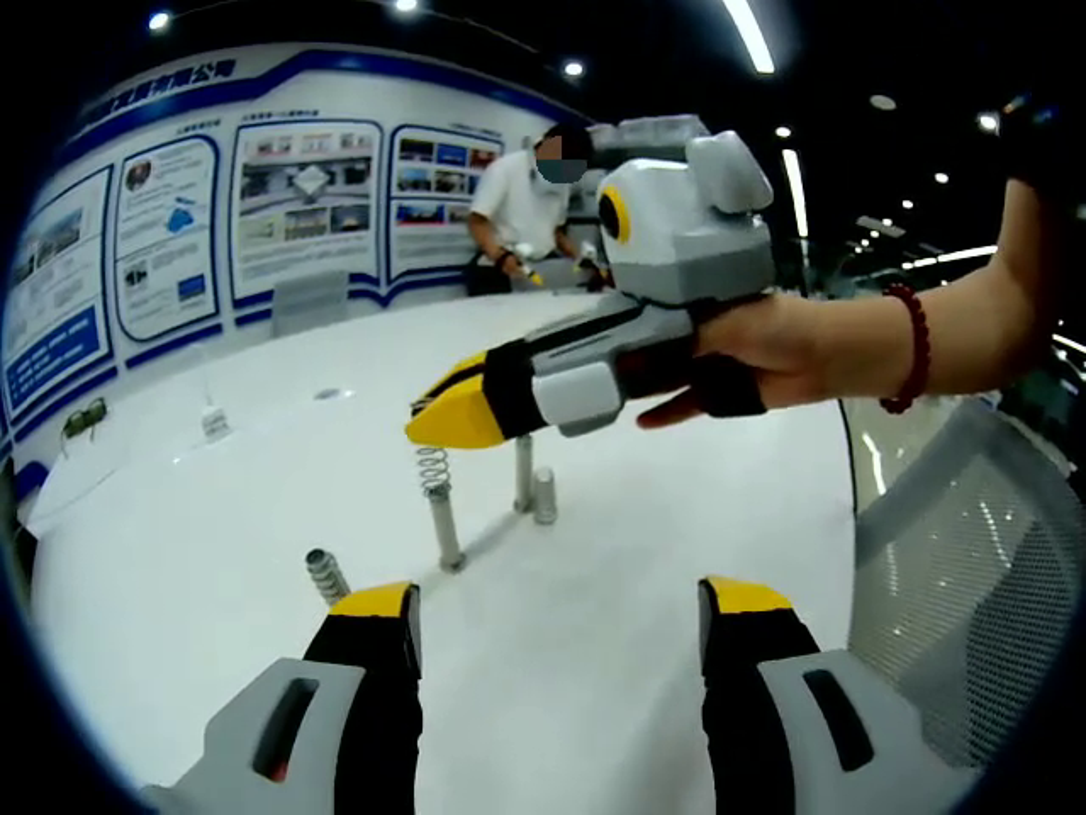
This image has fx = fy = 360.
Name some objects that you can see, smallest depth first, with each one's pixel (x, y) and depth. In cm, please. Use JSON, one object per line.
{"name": "grey metal cylinder", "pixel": [323, 567], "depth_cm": 12.7}
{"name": "grey metal cylinder", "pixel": [452, 557], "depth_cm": 19.8}
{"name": "grey metal cylinder", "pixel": [523, 483], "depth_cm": 24.9}
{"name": "grey metal cylinder", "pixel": [545, 510], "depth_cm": 25.0}
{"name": "grey mesh chair", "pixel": [318, 299], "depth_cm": 137.4}

